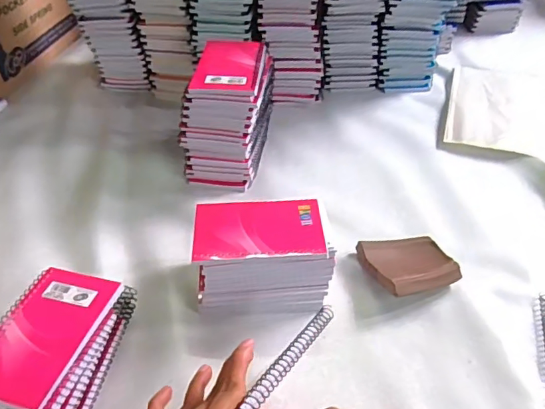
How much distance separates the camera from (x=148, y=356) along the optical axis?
472 mm

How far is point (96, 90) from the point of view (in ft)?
2.798

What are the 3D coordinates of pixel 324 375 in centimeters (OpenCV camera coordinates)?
(4.9, 16.2, 45.3)

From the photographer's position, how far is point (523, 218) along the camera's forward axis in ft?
1.992

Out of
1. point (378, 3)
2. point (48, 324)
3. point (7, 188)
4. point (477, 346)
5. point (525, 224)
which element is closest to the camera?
point (48, 324)

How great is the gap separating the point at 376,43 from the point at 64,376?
67.8 cm

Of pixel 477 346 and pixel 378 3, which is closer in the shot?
pixel 477 346

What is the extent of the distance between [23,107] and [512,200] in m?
0.772

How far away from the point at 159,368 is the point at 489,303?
0.345 m

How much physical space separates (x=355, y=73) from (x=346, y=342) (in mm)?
529

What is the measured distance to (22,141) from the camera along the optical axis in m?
0.740

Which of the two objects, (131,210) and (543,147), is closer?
(131,210)

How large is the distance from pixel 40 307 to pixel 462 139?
60.4cm

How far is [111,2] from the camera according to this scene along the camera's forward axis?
0.761 meters

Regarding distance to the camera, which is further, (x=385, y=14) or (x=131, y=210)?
(x=385, y=14)

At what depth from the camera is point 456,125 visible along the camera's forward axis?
29.42 inches

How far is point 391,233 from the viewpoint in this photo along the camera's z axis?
594 millimetres

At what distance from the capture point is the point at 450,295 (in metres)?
0.511

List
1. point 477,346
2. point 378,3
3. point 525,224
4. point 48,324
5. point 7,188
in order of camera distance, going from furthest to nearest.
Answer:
1. point 378,3
2. point 7,188
3. point 525,224
4. point 477,346
5. point 48,324

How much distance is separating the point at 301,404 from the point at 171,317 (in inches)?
6.62

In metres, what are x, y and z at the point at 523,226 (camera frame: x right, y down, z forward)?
(0.313, 0.027, 0.597)

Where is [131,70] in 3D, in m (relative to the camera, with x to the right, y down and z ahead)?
(-0.247, -0.235, 0.840)

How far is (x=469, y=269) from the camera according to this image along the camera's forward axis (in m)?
0.540
